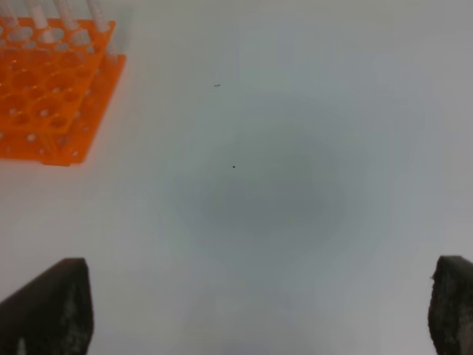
The lateral shift required before the jaws line up with the rack @ <43, 98> is 18cm left.
Projected onto the approach axis, the distance from the fingertips to the rack @ <43, 98> comes to 33cm.
